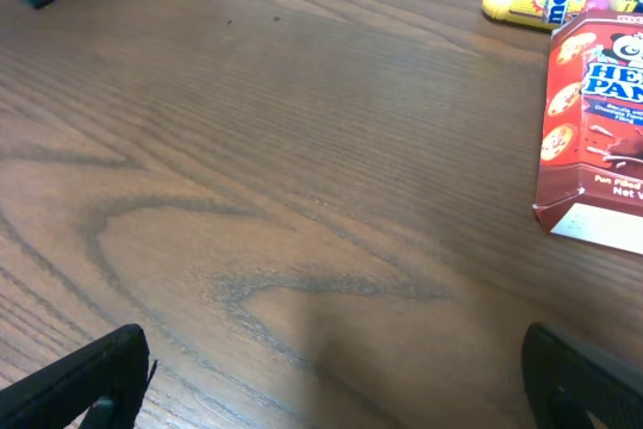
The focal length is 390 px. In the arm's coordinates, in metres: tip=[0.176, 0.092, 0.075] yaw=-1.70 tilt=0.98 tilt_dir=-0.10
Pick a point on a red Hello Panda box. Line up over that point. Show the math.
Red Hello Panda box: pixel (625, 179)
Going straight down, the gripper lands at: (339, 397)
Gap right in the image ≈ 0.130 m
Gap up in the image ≈ 0.083 m
Image right, in the arm's axes = (cos(yaw), sin(yaw)) = (cos(-1.70), sin(-1.70)) = (-0.129, -0.992)
Image up, in the arm's axes = (-sin(yaw), cos(yaw)) = (0.992, -0.129)
Move = gap right × image right + gap up × image up = 0.130 × (-0.129, -0.992) + 0.083 × (0.992, -0.129) = (0.066, -0.140) m
Target = tip + move = (0.176, 0.092) + (0.066, -0.140) = (0.242, -0.048) m
Distance to move = √(0.066² + (-0.140)²) = 0.155 m
Lined up already (within 0.02 m)? 0.155 ≥ 0.02, so no
